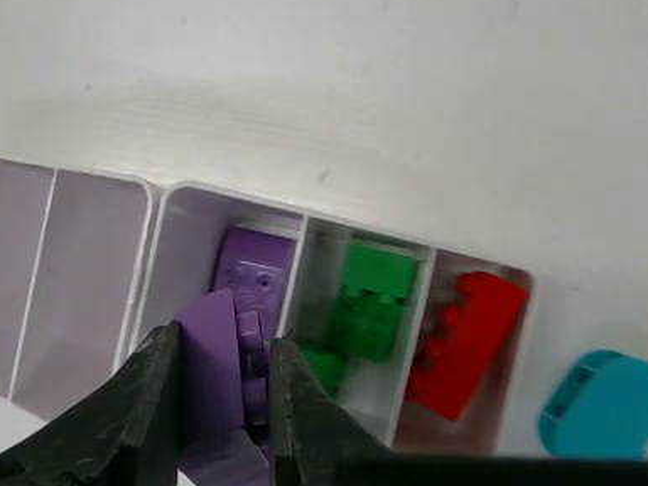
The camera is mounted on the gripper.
Because of the white plastic divided tray at <21, 287>, which side of the frame is the risky lane, right or left?
Answer:
left
Compared with the spot now at the image centre, does the white plastic divided tray at <21, 287> slip out of the picture later or earlier when the camera turns left?
Answer:
later
